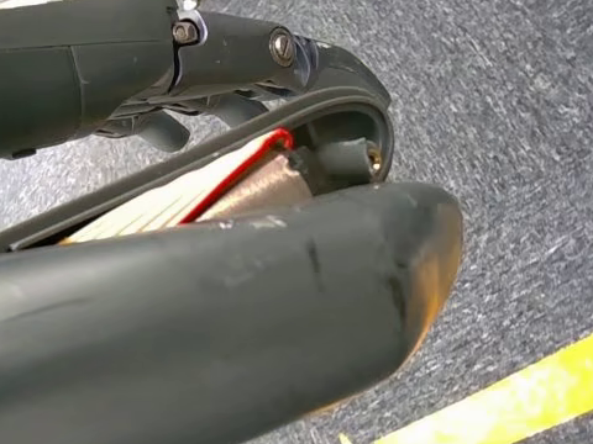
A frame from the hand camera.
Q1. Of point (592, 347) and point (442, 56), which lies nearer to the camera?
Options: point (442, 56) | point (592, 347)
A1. point (592, 347)

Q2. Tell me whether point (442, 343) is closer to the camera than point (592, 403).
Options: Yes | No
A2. No

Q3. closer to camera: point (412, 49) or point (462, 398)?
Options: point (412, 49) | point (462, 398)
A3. point (462, 398)

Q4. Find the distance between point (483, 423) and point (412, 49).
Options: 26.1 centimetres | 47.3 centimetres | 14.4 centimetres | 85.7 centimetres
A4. 47.3 centimetres

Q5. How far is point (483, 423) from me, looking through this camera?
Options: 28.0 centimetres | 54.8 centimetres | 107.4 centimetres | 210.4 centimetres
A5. 54.8 centimetres

